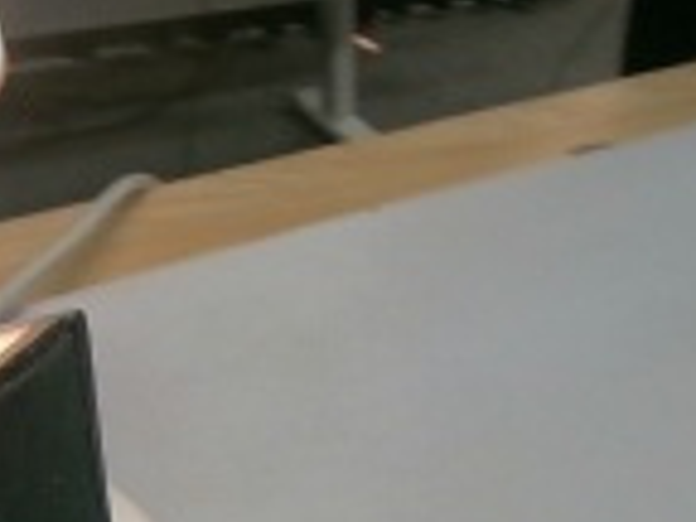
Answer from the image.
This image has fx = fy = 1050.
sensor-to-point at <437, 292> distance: 0.37 m
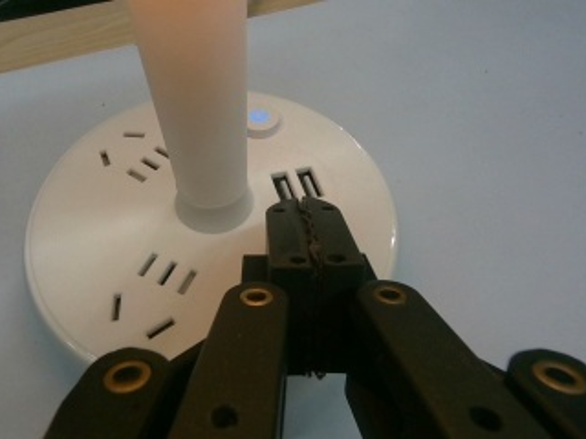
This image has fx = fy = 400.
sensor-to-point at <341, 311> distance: 0.08 m
